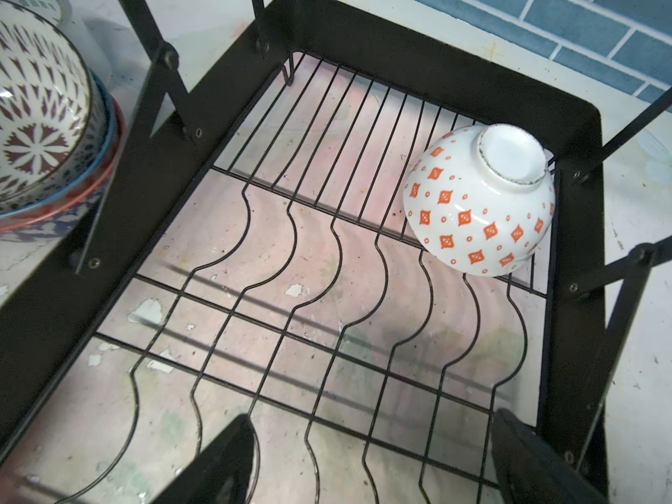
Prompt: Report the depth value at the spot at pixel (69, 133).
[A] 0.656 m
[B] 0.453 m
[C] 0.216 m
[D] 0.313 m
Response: C

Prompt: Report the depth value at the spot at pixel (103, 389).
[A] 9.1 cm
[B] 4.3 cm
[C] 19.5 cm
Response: C

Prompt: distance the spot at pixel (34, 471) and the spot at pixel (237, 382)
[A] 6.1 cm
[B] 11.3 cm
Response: B

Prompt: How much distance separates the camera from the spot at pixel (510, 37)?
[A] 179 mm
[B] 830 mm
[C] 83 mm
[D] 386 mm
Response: D

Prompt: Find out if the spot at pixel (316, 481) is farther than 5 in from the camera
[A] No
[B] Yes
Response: B

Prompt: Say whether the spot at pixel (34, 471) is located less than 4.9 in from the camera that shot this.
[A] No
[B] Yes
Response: A

